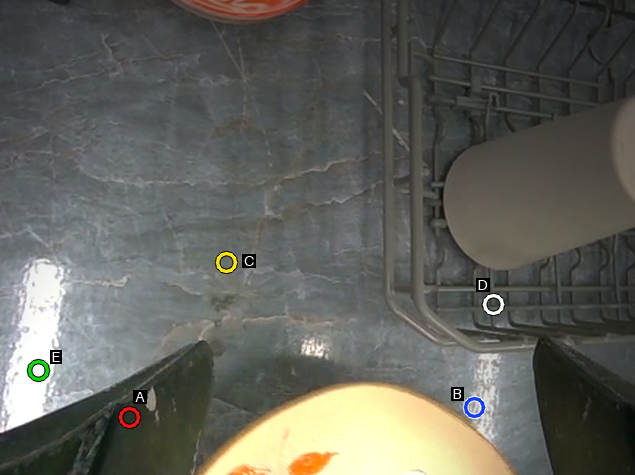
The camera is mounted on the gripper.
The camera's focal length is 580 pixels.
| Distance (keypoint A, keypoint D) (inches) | 13 |
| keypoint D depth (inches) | 15 |
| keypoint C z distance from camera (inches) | 13 |
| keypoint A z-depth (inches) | 4 |
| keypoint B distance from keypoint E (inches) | 11 |
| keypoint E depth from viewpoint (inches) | 12 |
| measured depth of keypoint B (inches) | 15 |
